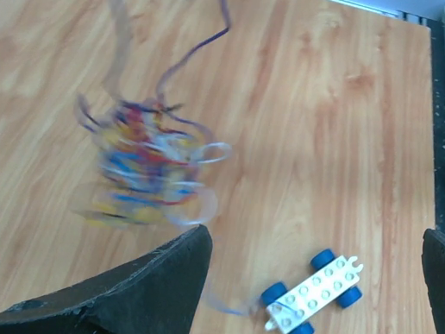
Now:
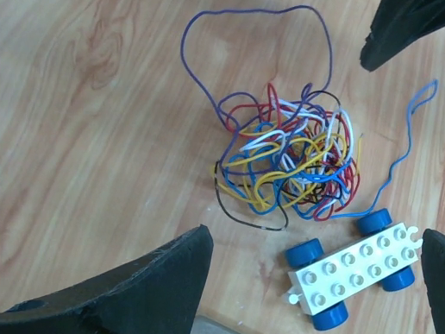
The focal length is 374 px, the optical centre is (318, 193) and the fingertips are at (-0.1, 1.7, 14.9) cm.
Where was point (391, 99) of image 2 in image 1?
[330, 172]
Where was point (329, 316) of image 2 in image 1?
out of view
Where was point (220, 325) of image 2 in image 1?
out of view
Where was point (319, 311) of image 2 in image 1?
[289, 331]
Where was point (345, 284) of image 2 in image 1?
[304, 308]
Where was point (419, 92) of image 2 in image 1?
[352, 161]
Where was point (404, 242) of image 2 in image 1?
[346, 269]
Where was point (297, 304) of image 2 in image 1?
[275, 330]
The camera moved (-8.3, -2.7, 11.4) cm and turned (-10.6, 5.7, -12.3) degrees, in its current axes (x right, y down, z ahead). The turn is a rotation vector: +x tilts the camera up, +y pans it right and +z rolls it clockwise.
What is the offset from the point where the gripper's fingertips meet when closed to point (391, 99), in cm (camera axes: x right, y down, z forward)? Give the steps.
Match in image 1: (330, 172)
Lens distortion: small
With the camera's turn undone = (330, 172) rotated by (10.6, -5.7, 12.3) degrees = (305, 101)
Shift in x = 305 - 391 = -86 px
Pixels from centre = 305 - 318 = -13 px
Depth = (focal length × move right - pixels from centre × move ahead) / shift = (374 × (-8.3) - (-13) × 11.4) / (-86) = (-3104.2 - (-148.2)) / (-86) = -2956 / (-86) = 34.4 cm
Right of the camera = (x - centre x) × depth / focal length = (391 - 318) × 34.4 / 374 = 6.7 cm
Down from the camera = (y - centre y) × depth / focal length = (99 - 193) × 34.4 / 374 = -8.6 cm
Offset = (right, down, depth) - fingertips = (6.7, -8.6, 34.4) - (-0.1, 1.7, 14.9) = (6.8, -10.3, 19.5) cm
Between the fingers? no
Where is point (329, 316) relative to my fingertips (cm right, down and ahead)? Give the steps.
Match in image 1: out of view, so can't triangulate
Depth ≈ 25.7 cm
Right of the camera = (x - centre x) × depth / focal length = (329 - 318) × 25.7 / 374 = 0.8 cm
Down from the camera = (y - centre y) × depth / focal length = (316 - 193) × 25.7 / 374 = 8.5 cm
Offset = (right, down, depth) - fingertips = (0.8, 8.5, 25.7) - (-0.1, 1.7, 14.9) = (0.9, 6.8, 10.8) cm
Between the fingers? no
